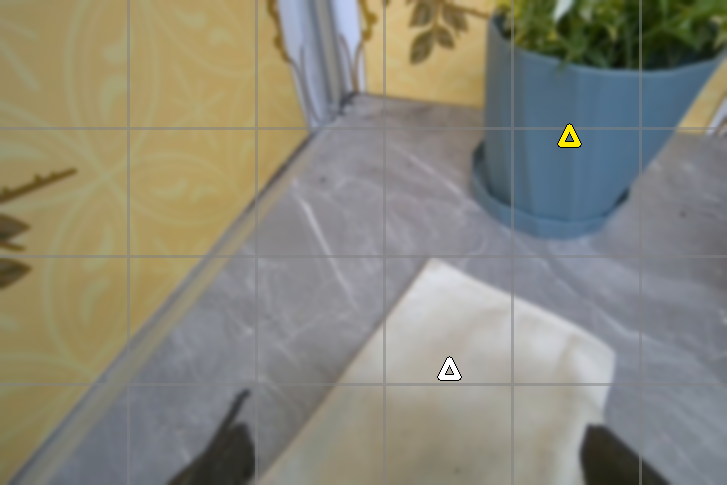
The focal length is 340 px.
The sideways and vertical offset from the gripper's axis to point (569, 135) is 0.091 m right and 0.058 m up.
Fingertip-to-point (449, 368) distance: 0.100 m.
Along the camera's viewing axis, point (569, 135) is 0.195 m out.
